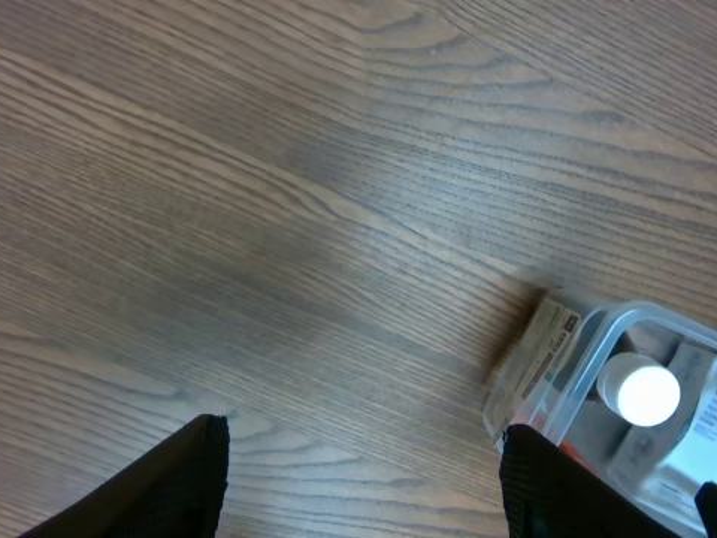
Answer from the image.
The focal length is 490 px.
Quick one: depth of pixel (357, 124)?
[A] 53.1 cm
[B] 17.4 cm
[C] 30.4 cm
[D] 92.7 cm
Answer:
[C] 30.4 cm
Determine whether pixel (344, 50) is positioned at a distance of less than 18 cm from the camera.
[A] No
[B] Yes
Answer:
[A] No
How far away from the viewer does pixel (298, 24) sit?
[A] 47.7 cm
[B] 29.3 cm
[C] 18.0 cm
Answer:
[B] 29.3 cm
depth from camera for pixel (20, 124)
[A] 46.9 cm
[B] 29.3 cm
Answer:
[B] 29.3 cm
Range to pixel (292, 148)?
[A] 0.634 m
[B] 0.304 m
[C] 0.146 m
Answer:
[B] 0.304 m
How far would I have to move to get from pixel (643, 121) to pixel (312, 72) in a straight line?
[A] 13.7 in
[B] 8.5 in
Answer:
[B] 8.5 in
